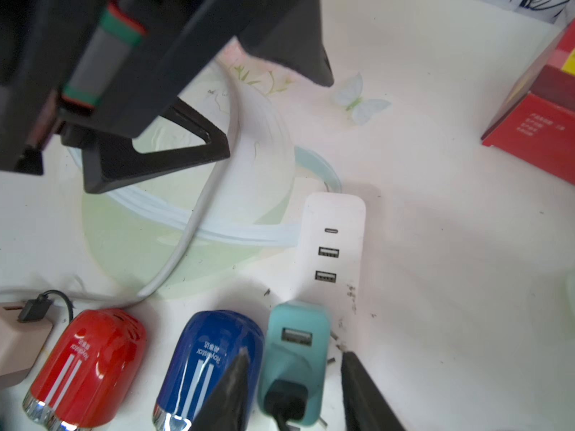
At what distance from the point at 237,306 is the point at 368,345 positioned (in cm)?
9.4

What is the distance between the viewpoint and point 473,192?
16.7 cm

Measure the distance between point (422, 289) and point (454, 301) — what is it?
0.064ft

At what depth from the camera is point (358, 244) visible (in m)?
0.152

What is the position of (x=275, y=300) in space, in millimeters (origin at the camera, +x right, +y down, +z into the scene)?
(-8, 57, 172)

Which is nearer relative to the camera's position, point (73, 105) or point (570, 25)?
point (73, 105)

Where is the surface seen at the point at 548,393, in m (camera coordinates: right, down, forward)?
(0.150, 0.095, 0.130)

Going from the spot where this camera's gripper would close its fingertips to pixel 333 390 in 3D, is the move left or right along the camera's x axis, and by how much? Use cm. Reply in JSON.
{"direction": "right", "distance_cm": 2.6}

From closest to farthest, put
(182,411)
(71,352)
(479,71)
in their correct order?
(182,411) < (71,352) < (479,71)

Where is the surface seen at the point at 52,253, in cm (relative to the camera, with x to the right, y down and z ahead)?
(-21.0, 3.2, 22.1)

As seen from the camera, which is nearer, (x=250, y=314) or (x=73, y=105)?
(x=73, y=105)

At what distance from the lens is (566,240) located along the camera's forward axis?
148 millimetres

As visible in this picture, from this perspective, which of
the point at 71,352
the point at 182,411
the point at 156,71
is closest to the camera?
the point at 156,71

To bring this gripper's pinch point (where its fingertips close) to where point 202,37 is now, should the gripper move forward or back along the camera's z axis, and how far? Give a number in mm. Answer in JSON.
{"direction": "back", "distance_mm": 34}

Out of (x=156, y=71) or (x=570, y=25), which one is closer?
(x=156, y=71)

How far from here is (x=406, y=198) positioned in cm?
17.4

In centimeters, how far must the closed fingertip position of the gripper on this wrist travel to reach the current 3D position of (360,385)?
2.9

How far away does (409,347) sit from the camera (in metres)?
0.149

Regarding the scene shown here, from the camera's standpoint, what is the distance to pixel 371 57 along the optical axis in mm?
213

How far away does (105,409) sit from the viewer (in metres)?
0.150

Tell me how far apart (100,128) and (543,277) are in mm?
238

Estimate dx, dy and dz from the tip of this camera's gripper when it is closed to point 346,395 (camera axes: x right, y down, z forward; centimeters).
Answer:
(1.7, 0.5, -1.1)

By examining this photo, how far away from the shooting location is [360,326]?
0.157 m

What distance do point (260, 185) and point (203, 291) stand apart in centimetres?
8.8

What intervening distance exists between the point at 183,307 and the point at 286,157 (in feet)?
0.445

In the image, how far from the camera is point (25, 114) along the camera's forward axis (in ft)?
0.224
